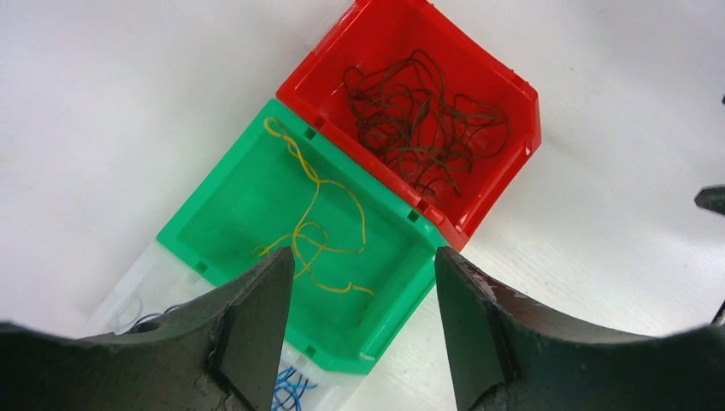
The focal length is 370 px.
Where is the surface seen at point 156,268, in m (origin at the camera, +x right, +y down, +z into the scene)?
(-0.136, 0.040, 0.236)

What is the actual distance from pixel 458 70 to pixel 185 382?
276 millimetres

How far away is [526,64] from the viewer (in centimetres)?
34.4

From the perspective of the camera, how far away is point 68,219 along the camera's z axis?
303mm

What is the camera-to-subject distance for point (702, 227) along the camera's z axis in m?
0.357

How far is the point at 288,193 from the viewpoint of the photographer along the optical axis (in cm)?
31.8

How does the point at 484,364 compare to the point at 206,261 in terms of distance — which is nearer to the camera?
the point at 484,364

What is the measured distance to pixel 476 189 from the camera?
29.3cm

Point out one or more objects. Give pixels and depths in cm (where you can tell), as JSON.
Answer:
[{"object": "green bin", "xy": [214, 215], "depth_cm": 26.6}, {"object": "dark cables", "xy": [418, 128]}]

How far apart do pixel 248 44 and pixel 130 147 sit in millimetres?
133

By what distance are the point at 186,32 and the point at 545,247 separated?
37.1cm

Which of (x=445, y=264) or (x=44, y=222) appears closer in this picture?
(x=445, y=264)

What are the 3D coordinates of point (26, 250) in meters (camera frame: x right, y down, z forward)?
(-0.279, 0.036, 0.299)

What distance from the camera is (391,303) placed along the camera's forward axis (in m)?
0.286

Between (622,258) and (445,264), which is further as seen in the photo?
(622,258)

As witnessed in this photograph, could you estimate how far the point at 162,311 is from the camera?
297 mm

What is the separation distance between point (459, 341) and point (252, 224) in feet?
0.792

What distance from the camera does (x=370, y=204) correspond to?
0.290 meters
